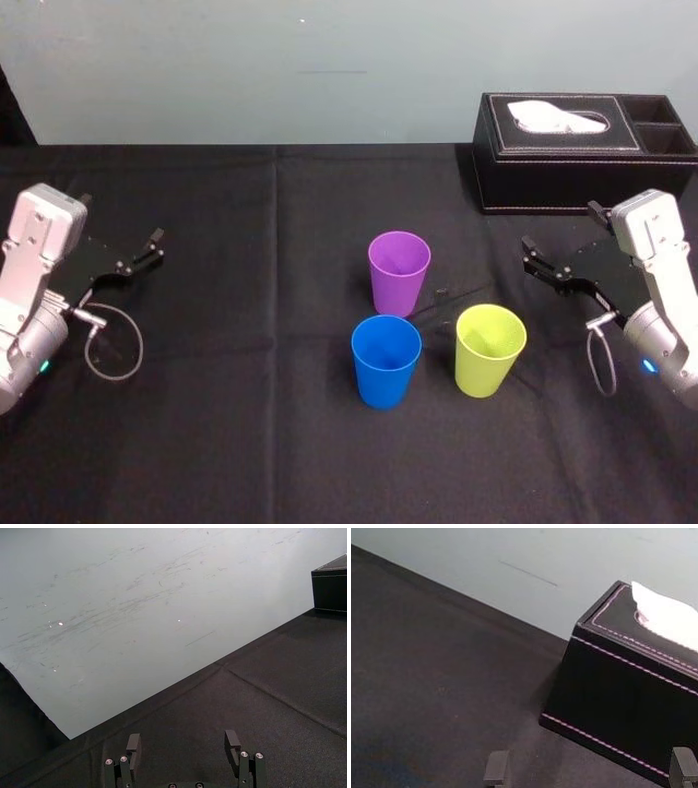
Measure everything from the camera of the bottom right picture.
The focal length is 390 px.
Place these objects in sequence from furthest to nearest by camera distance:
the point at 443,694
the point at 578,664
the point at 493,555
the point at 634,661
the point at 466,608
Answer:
the point at 493,555
the point at 466,608
the point at 443,694
the point at 578,664
the point at 634,661

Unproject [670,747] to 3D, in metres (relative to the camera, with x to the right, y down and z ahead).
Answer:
(0.104, 0.064, 0.269)

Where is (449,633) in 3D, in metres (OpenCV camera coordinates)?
(-0.073, -0.024, 0.391)

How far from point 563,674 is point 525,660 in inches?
4.10

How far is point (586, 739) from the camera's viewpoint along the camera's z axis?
299mm

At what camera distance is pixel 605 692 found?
0.901 feet

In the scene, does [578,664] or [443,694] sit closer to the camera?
[578,664]

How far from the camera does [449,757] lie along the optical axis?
10.44 inches

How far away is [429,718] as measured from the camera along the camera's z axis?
0.291 metres

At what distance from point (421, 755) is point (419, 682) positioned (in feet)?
0.248

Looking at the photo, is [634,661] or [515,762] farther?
[515,762]

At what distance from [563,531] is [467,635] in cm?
33.7

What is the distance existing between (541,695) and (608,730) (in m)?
0.078

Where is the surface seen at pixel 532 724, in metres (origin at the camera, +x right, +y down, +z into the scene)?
(0.007, 0.053, 0.312)

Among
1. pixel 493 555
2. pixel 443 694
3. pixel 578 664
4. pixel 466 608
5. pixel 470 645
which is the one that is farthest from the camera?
pixel 493 555

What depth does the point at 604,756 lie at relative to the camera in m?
0.299

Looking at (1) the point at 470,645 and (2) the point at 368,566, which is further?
(2) the point at 368,566

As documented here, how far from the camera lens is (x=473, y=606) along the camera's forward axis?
0.448 m

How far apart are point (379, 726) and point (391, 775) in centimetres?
4.3

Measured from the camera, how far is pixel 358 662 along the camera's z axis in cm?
32.4

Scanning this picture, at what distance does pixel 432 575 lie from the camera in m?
0.802

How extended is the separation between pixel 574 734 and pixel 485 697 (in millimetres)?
79

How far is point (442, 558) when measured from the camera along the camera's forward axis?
0.775m
